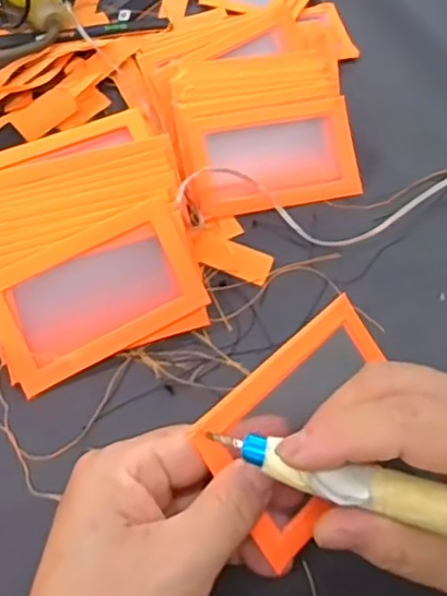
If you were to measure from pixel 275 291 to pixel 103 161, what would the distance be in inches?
4.89

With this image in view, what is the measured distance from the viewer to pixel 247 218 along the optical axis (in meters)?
0.39

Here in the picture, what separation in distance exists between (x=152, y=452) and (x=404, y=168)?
263mm

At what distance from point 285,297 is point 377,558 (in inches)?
6.08

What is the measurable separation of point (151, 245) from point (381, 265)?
138mm

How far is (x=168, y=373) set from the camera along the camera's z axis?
1.128 feet

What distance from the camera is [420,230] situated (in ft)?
1.31

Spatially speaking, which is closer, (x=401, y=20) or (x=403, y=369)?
(x=403, y=369)

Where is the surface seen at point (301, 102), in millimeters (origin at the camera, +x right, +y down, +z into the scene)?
(49, -126, 399)

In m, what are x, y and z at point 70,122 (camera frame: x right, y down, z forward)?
(-0.101, -0.116, 0.407)

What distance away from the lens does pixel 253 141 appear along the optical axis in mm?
393

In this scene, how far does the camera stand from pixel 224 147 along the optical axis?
38.8 cm

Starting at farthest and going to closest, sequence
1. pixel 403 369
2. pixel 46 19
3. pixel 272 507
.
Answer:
pixel 46 19 → pixel 272 507 → pixel 403 369

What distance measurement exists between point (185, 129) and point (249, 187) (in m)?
0.05

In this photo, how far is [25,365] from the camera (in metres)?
0.33

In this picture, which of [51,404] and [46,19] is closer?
[51,404]

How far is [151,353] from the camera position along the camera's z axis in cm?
34.8

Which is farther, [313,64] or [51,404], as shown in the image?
[313,64]

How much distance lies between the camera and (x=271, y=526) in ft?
0.92

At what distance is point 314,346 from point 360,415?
2.85 inches

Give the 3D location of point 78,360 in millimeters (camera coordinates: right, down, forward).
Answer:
(-75, 30, 338)

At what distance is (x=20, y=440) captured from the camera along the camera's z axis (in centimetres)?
32.3

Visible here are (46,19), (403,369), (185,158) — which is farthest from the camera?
(46,19)
